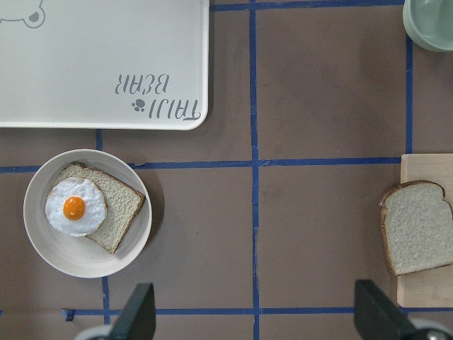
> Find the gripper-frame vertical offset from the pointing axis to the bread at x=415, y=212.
down by 4.1 cm
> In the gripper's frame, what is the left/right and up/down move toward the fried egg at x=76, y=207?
left by 24.0 cm, down by 3.5 cm
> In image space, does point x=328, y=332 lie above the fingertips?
no
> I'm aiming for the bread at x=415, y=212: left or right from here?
right
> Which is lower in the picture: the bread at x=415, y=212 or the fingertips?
the fingertips
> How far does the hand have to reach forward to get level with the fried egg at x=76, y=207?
33.0 cm
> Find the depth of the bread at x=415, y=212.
48.8 cm
